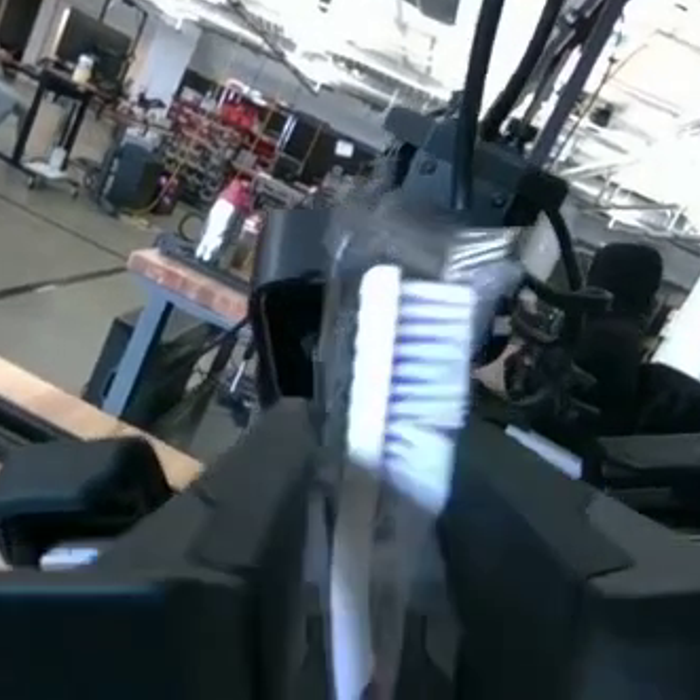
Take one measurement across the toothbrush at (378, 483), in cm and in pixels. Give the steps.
Real span ≈ 1.4 cm
Edge pixels: (341, 480), (447, 491)
Span in the image = √((447 − 341)² + (491 − 480)²) = 107 px
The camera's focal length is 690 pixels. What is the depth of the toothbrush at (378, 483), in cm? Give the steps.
Depth = focal length × real span ÷ span in the image = 690 × 1.4 ÷ 107 = 9.0 cm
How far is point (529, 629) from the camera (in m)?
0.07
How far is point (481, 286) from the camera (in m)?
0.09
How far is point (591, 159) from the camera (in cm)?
490.1
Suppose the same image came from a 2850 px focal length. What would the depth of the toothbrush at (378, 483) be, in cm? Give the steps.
Depth = focal length × real span ÷ span in the image = 2850 × 1.4 ÷ 107 = 37.3 cm
